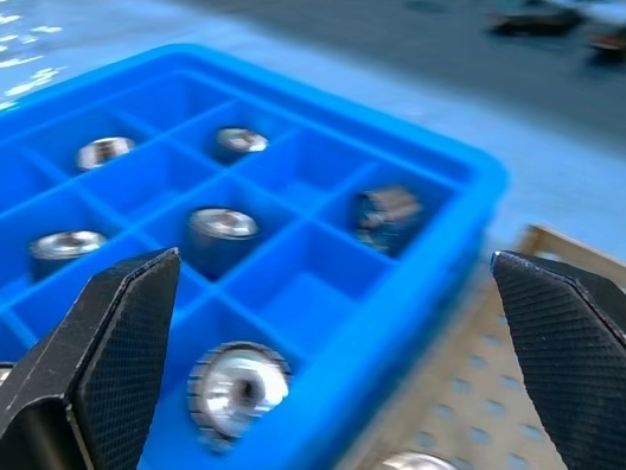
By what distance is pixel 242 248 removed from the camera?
20.2cm

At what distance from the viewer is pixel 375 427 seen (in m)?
0.170

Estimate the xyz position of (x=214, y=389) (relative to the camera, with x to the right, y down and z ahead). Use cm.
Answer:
(-3.3, 5.2, 15.5)

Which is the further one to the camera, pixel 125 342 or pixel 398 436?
pixel 398 436

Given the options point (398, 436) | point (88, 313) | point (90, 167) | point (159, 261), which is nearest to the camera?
point (88, 313)

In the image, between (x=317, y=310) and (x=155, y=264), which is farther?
(x=317, y=310)

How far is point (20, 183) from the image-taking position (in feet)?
0.716

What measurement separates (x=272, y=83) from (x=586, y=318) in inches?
8.16

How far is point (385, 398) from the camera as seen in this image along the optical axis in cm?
17.9

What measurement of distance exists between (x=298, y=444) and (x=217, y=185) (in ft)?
0.421

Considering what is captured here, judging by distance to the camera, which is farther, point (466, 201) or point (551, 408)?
point (466, 201)

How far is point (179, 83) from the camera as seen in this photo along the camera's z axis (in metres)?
0.269

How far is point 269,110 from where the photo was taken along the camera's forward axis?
25.3 cm

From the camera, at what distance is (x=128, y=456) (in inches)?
2.73

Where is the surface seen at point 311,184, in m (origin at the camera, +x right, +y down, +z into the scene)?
(-0.002, -0.027, 0.254)

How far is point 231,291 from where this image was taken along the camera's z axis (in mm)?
179

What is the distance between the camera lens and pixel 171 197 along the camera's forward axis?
0.244m

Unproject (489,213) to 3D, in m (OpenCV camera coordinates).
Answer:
(0.069, -0.009, 0.189)

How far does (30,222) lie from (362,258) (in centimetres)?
14.5

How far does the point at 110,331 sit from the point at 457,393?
0.155 metres

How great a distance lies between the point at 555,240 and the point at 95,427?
212mm

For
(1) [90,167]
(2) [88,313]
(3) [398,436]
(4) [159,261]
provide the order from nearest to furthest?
(2) [88,313] < (4) [159,261] < (3) [398,436] < (1) [90,167]
